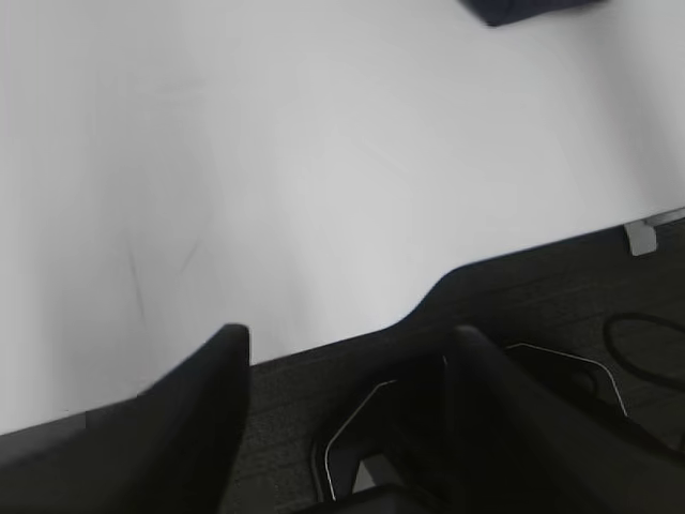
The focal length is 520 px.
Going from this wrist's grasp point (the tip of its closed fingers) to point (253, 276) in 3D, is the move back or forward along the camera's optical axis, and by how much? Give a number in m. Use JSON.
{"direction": "forward", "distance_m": 0.191}

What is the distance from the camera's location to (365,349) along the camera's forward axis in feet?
3.148

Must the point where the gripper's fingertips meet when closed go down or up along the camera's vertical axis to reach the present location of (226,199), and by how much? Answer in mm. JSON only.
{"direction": "up", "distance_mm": 55}

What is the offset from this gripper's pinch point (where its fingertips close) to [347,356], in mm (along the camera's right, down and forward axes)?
(6, 180, 833)

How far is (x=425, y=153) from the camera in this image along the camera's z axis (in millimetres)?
337

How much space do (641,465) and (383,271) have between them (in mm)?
251

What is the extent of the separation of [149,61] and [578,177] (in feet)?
0.929

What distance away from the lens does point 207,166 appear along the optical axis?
12.71 inches

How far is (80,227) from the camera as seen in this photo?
30.9 centimetres

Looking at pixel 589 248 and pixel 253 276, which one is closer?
pixel 253 276

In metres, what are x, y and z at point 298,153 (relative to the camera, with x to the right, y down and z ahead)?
(-0.028, -0.053, 0.330)

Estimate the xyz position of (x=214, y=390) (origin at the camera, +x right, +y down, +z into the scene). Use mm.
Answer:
(-22, 26, 91)

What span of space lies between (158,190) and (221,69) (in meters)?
0.087

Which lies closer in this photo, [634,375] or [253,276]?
[253,276]

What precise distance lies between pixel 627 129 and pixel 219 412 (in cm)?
34.9

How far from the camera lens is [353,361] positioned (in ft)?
3.125

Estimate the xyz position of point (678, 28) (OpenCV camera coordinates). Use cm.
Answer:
(23.5, -14.7, 37.1)

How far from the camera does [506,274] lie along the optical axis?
1.026 m

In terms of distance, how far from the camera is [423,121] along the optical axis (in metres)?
0.341

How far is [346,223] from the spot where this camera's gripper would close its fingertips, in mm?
207

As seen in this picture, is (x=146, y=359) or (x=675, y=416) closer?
(x=146, y=359)

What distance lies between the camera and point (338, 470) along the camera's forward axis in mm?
847

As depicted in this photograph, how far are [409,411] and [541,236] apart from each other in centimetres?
61.6

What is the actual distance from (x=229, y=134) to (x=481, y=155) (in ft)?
0.526

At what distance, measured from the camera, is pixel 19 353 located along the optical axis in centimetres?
29.2
